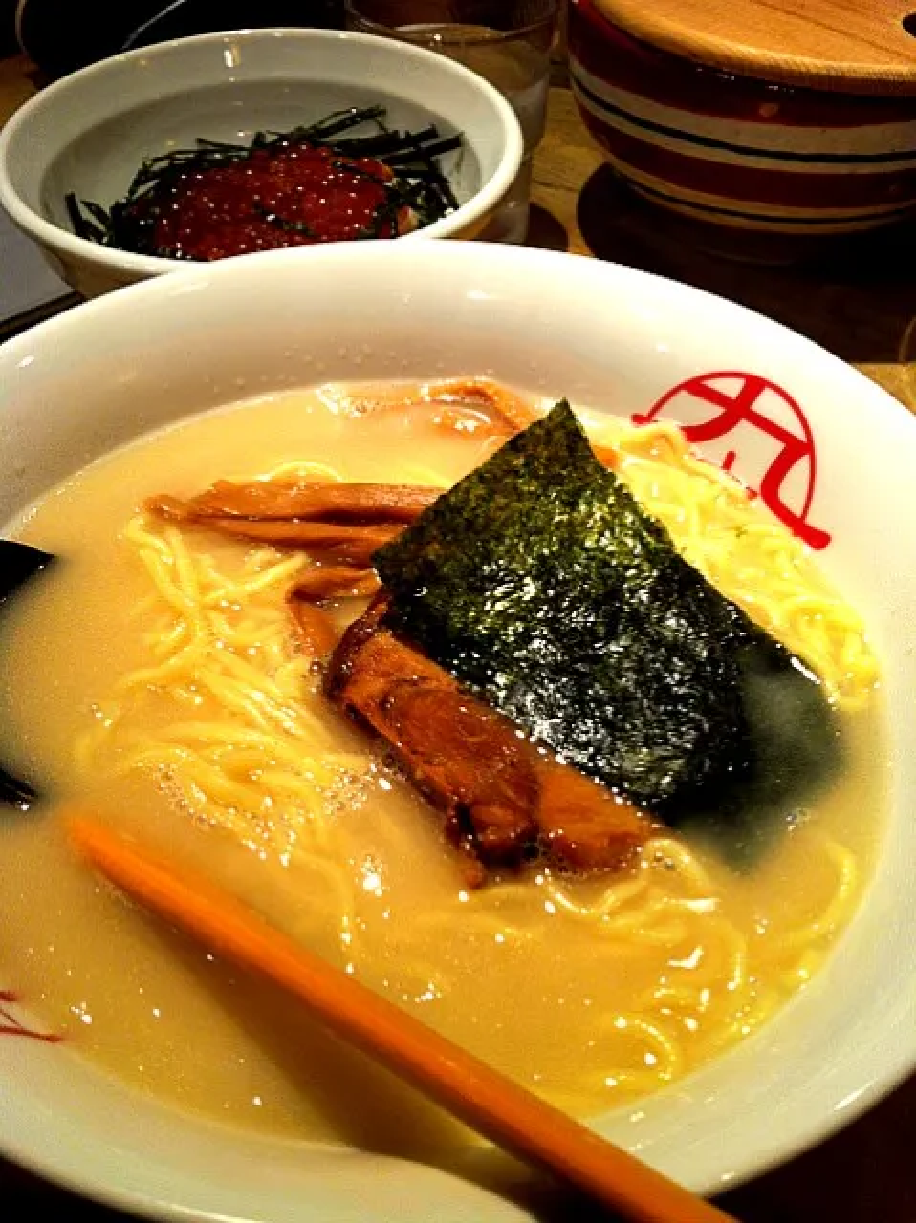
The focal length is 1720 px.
Please compute the straight-line distance between the braised pork slice at (475, 759) and the sheet of nori at (609, 639).
A. 18 millimetres
B. 9 millimetres
C. 75 millimetres
D. 37 millimetres
D
Figure out the length of the sheet of nori at (609, 639).
A. 158 millimetres
B. 91 millimetres
B
The length of the braised pork slice at (475, 759) is what?
A. 41 millimetres
B. 26 millimetres
C. 66 millimetres
D. 105 millimetres
C
